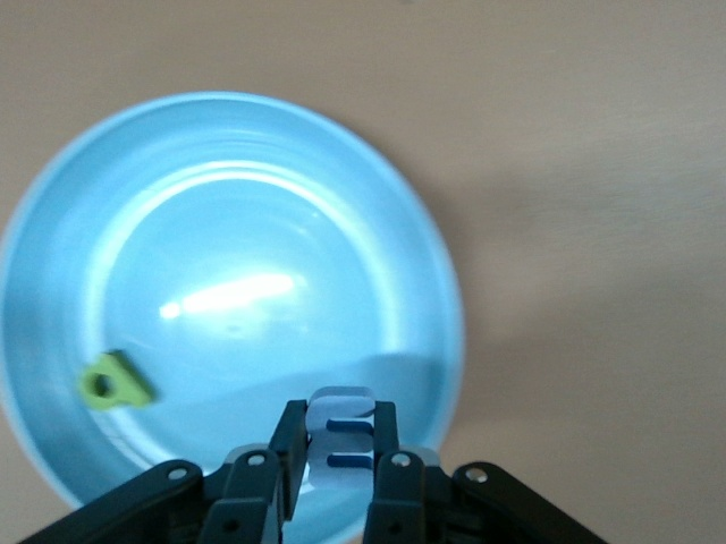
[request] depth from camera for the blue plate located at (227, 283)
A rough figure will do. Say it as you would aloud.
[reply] Twenty centimetres
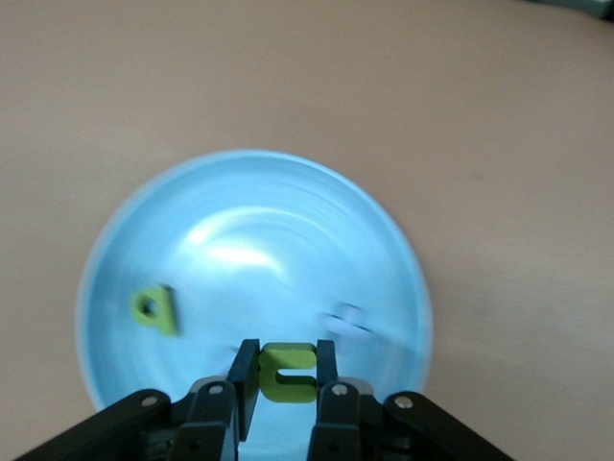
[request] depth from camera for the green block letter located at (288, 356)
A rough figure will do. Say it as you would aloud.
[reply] Fifteen centimetres
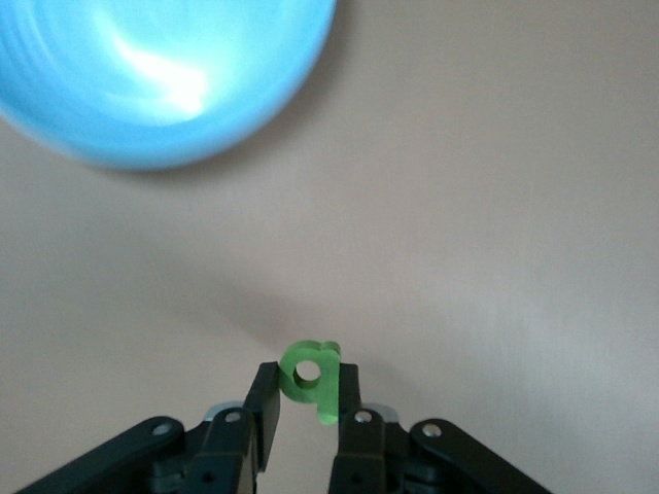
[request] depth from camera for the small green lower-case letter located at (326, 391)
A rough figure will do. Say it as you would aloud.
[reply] Fifteen centimetres
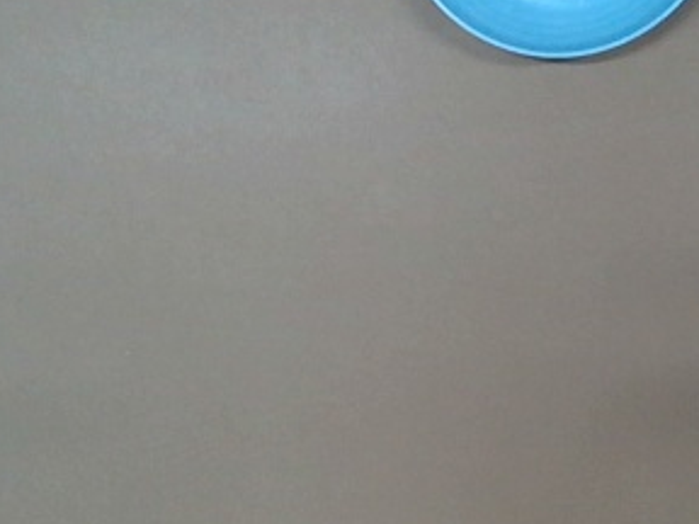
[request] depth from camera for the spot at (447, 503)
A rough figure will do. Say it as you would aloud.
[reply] Sixty-three centimetres
